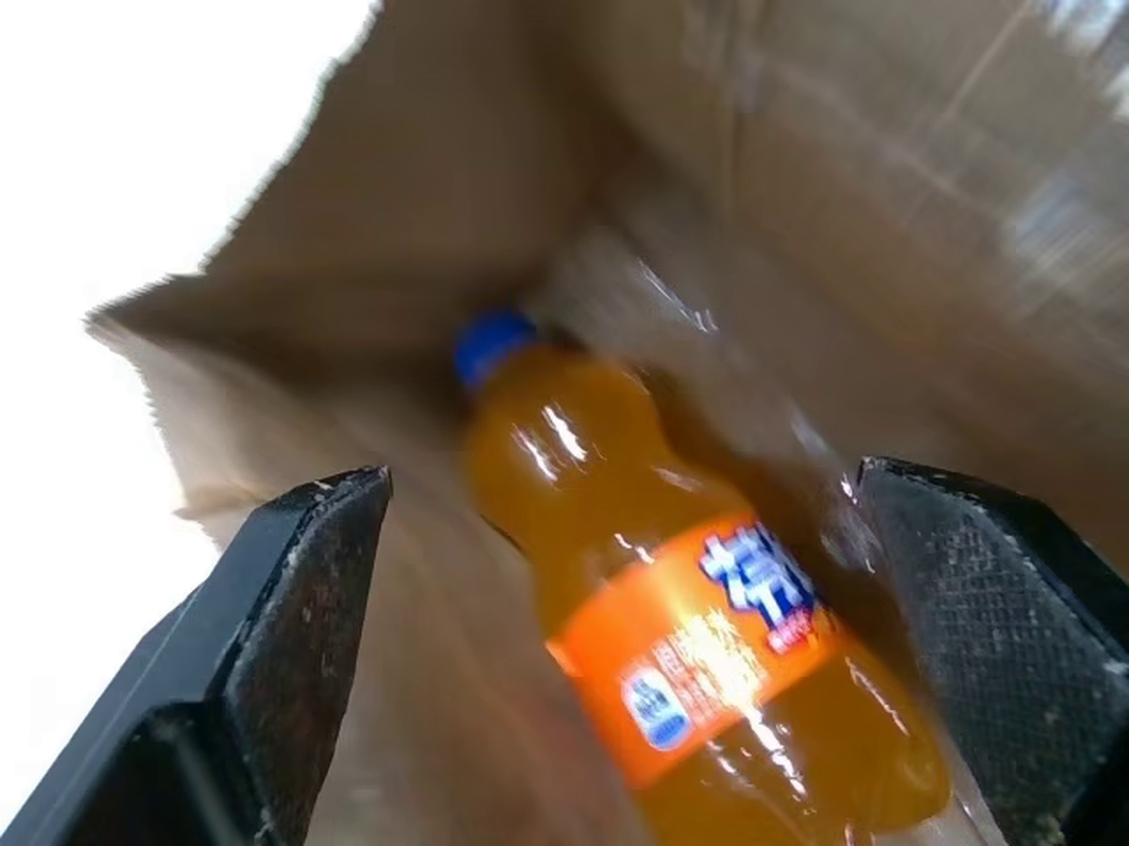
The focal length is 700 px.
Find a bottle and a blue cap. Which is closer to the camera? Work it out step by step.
Bottle: at (754, 727), depth ≈ 13.3 cm
Blue cap: at (500, 333), depth ≈ 19.0 cm
Compare the depths: 13.3 < 19.0
Answer: bottle
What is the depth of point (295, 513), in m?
0.077
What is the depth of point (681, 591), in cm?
14.4
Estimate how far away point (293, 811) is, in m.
0.068
